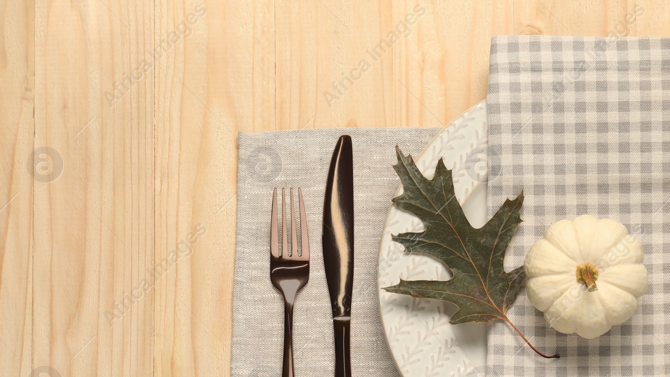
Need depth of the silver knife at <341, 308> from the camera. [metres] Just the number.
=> 0.462
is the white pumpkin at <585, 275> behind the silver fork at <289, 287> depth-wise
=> Nope
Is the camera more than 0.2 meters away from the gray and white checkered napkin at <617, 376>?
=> Yep
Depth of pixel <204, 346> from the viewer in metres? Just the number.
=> 0.477
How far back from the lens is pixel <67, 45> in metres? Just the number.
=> 0.493
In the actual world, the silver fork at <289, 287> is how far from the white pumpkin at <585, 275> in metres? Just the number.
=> 0.196
